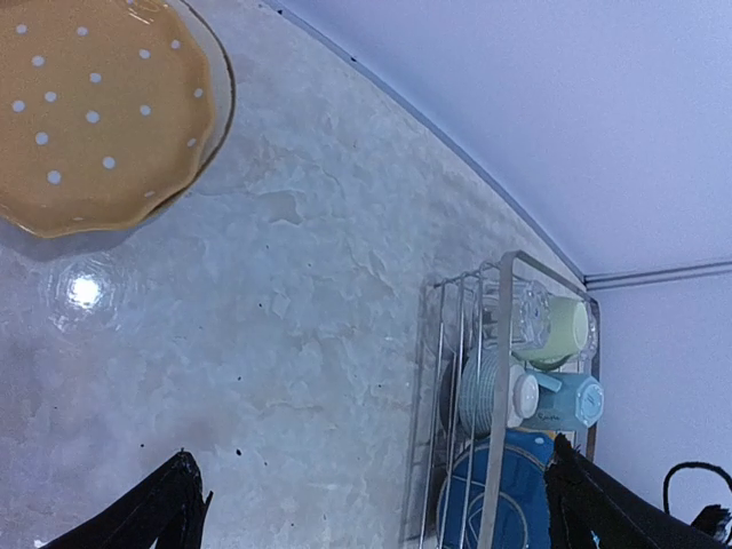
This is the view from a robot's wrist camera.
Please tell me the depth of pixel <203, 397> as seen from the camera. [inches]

10.0in

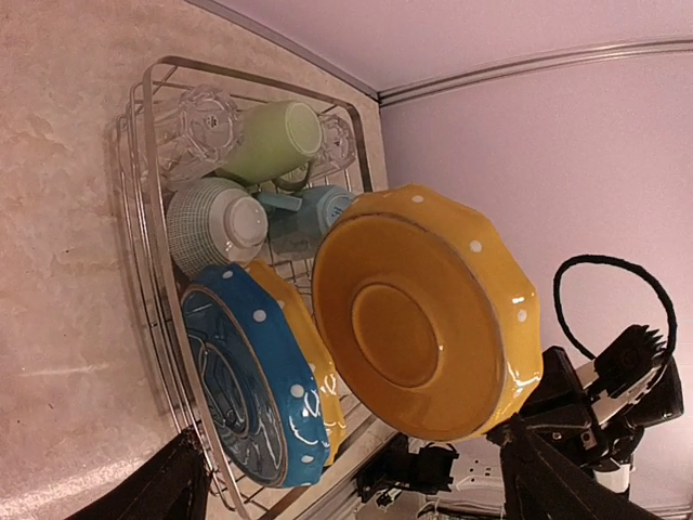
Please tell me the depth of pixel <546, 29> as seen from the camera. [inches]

21.6in

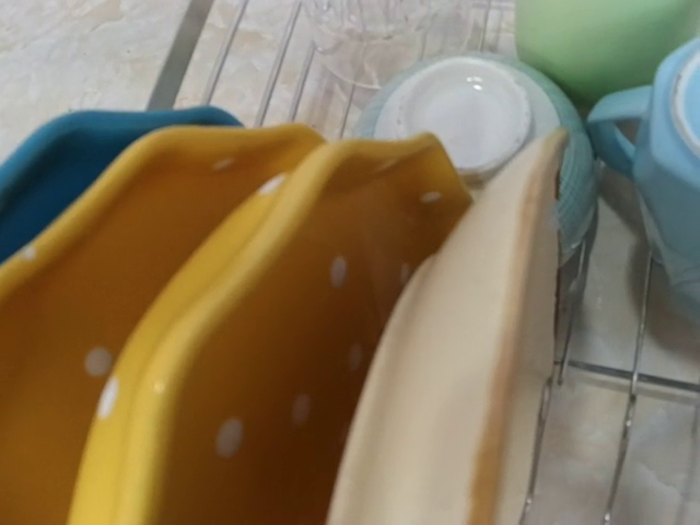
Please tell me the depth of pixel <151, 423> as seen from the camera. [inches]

2.7in

